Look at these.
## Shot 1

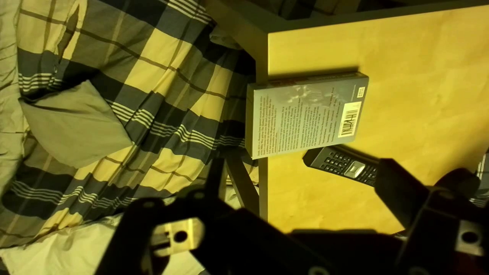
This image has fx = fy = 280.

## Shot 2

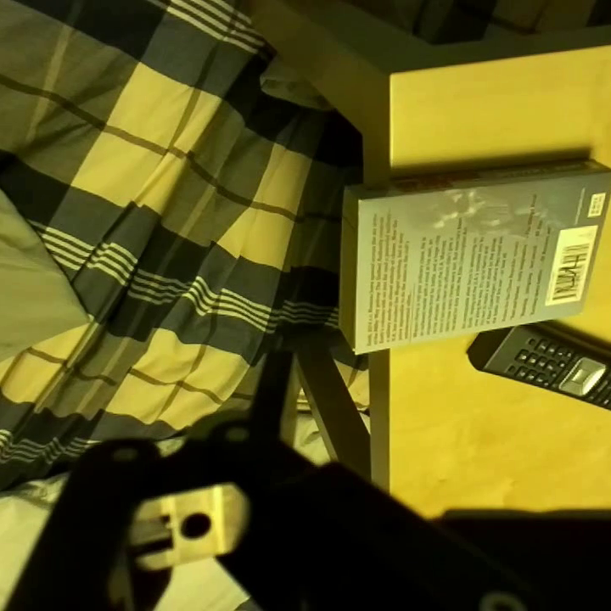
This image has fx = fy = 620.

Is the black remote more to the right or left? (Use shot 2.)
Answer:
right
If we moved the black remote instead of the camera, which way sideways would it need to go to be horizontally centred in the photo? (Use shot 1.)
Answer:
left
